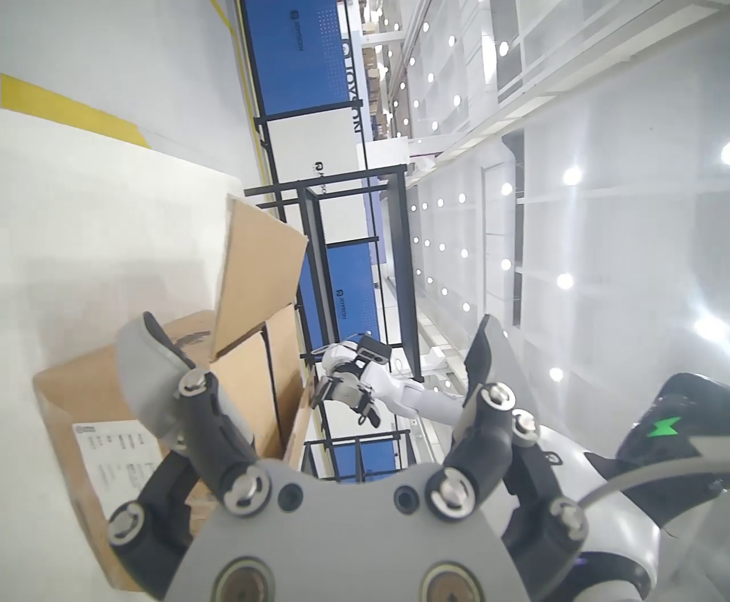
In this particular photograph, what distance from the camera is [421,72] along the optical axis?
15.949ft

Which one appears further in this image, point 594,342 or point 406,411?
point 594,342

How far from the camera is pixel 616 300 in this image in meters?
3.242

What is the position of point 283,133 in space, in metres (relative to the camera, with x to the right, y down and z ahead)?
(-0.708, -1.878, 2.919)

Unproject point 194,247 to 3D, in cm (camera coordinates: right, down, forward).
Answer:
(-27.2, -10.5, 47.7)

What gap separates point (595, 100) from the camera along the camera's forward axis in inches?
120.39

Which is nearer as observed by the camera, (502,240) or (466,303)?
(502,240)

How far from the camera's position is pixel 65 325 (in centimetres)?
24.2

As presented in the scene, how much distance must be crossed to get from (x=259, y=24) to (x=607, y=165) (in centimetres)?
420.6

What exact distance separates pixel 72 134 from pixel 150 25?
1.795m

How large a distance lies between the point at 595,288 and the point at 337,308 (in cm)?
340.4

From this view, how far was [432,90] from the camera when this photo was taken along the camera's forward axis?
4.869 m

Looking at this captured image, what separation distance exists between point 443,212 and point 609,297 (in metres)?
3.319

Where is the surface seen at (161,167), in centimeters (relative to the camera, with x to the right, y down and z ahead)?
(-28.4, -21.1, 40.0)

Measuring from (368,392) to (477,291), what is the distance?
5359 mm

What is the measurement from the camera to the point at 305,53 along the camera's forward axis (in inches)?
102.66

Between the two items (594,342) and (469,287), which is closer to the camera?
(594,342)

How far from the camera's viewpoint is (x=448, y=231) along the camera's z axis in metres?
5.695

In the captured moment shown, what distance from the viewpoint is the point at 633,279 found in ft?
9.998

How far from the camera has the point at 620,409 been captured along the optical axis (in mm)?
3319

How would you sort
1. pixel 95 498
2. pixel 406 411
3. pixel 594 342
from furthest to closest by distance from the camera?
pixel 594 342 → pixel 406 411 → pixel 95 498

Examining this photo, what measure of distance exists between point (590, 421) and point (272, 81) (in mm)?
5911

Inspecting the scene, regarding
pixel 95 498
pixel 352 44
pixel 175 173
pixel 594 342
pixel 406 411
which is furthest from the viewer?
pixel 594 342
